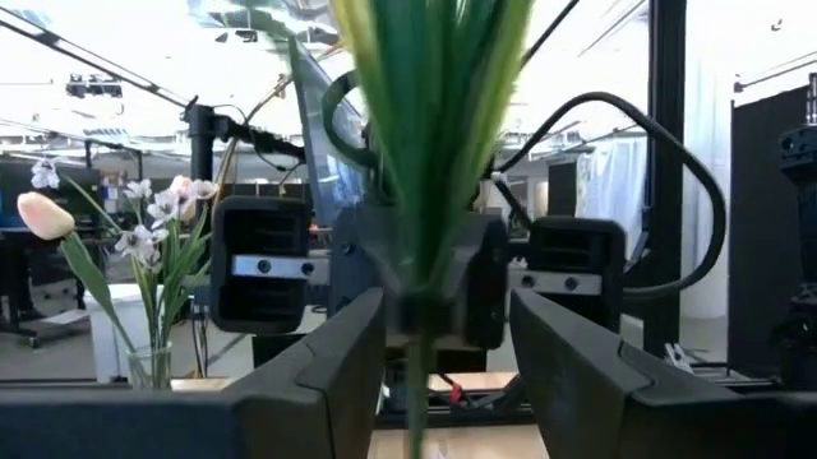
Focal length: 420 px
The peach tulip at pixel (49, 222) is on the left or the right of the end effector? Answer: left
What's the camera depth reading for the peach tulip at pixel (49, 222)? [centimetres] A rough figure will do. Just the number. Answer: 37
